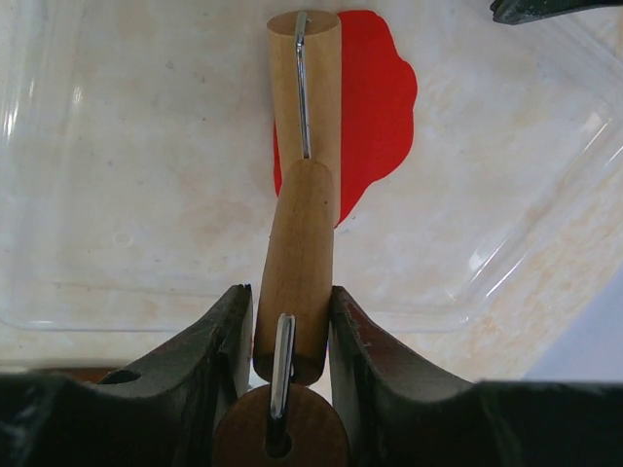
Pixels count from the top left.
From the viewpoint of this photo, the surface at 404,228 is 12.2 inches away.
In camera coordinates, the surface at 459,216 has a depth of 12.8 inches.
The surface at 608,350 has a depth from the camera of 21.5 inches.
